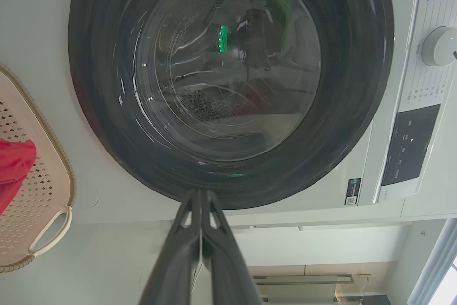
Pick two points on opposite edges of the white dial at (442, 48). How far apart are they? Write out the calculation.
Real size ≈ 5.1 cm
Opposite edges: (441, 65), (444, 26)
Apparent size = √((444 - 441)² + (65 - 26)²) = 39 px
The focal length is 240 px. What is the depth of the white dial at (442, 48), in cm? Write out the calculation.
Distance from the camera = focal length · real size / apparent size = 240 · 5.1 / 39 = 31.4 cm
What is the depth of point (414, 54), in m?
0.322
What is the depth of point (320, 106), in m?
0.354
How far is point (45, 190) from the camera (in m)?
0.419
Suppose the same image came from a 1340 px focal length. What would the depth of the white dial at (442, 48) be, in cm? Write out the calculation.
Distance from the camera = focal length · real size / apparent size = 1340 · 5.1 / 39 = 175.2 cm
